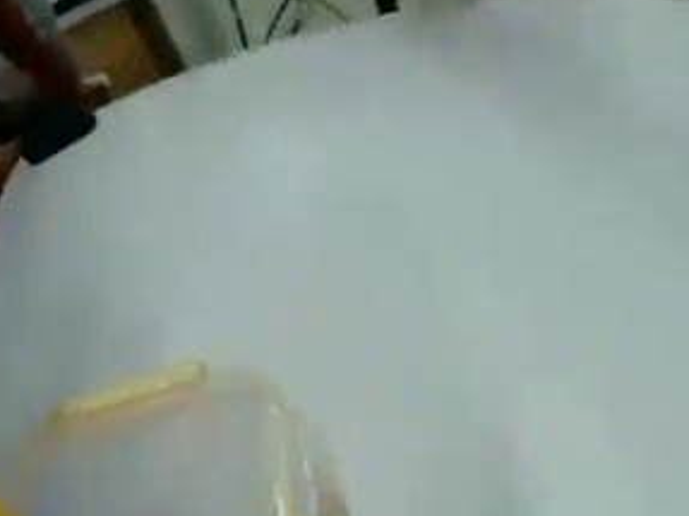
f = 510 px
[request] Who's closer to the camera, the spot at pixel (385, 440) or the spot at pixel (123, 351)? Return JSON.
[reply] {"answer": "spot at pixel (385, 440)"}
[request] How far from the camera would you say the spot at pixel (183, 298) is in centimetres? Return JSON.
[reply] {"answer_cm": 28.2}
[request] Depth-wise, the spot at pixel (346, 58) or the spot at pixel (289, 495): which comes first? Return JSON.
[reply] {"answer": "spot at pixel (289, 495)"}
